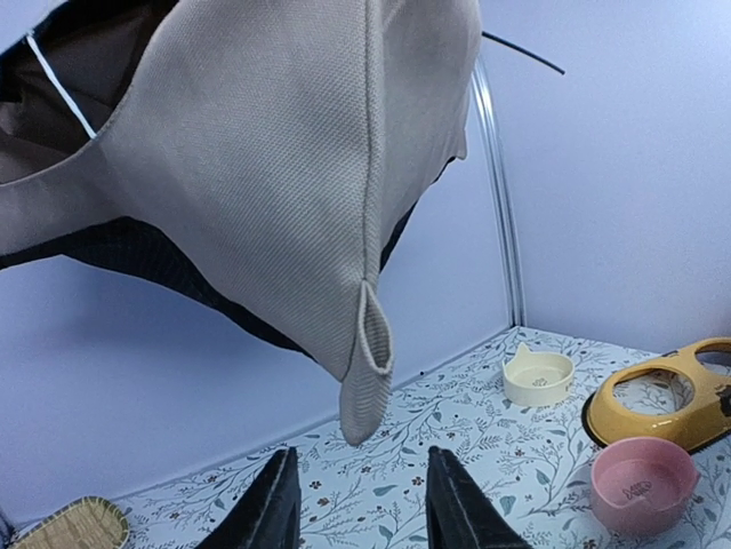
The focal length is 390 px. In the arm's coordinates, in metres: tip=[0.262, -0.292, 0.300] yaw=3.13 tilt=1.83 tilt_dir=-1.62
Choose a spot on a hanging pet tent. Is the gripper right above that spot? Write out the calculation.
Hanging pet tent: at (286, 172)
Spot straight below the gripper: (363, 466)
Gap right in the image: about -0.005 m
Gap up in the image: about 0.005 m
Image right, in the arm's axes = (cos(yaw), sin(yaw)) = (cos(3.13), sin(3.13)) = (-1.000, 0.012)
Image up, in the arm's axes = (-sin(yaw), cos(yaw)) = (-0.012, -1.000)
Move = gap right * image right + gap up * image up = -0.005 * (-1.000, 0.012) + 0.005 * (-0.012, -1.000) = (0.005, -0.005) m
Target = tip + move = (0.262, -0.292) + (0.005, -0.005) = (0.267, -0.297) m
Distance to move = sqrt(0.005^2 + (-0.005)^2) = 0.007 m
Lined up (within 0.02 m)? 0.007 < 0.02, so yes
